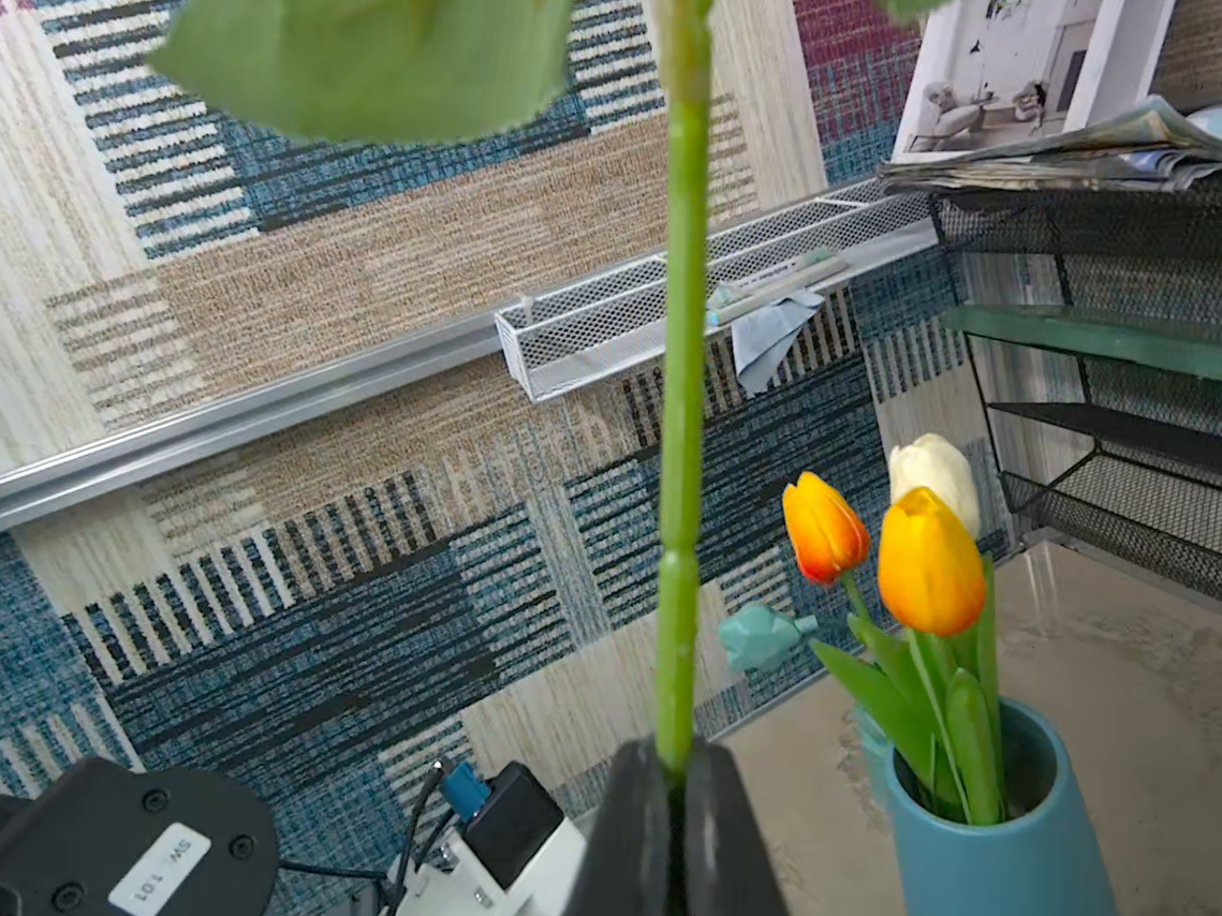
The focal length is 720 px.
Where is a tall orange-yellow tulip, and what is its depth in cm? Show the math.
Position in the image: (932, 570)
Endpoints: (884, 600), (970, 537)
Size in pixels = sqrt((970 - 884)^2 + (600 - 537)^2) = 107 px
Actual size: about 3.5 cm
Distance from the camera = focal length * actual size / size in pixels = 720 * 3.5 / 107 = 23.6 cm
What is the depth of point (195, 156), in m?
0.493
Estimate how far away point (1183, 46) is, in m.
0.525
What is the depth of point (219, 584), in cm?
54.2
